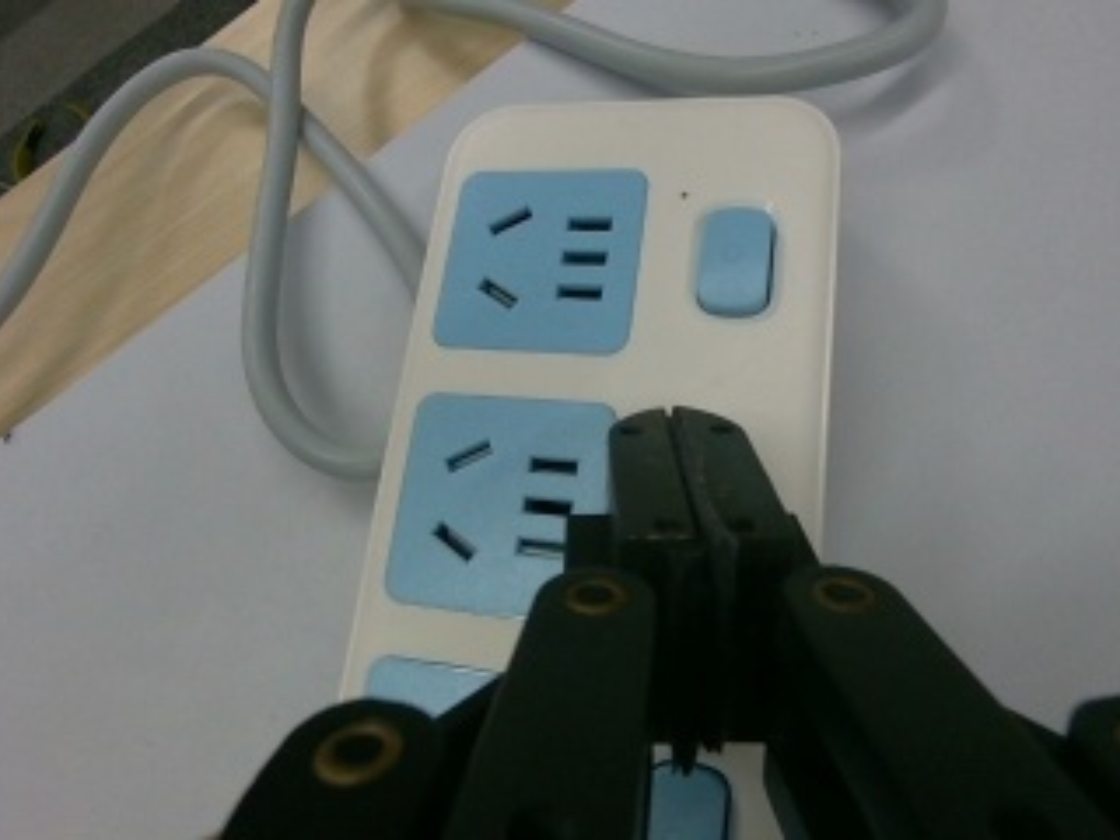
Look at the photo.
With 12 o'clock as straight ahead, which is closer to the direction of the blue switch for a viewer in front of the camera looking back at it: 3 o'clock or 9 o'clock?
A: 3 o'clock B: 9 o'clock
B
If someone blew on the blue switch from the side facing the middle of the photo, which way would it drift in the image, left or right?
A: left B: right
B
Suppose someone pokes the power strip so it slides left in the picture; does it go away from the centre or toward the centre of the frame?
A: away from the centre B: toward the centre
B
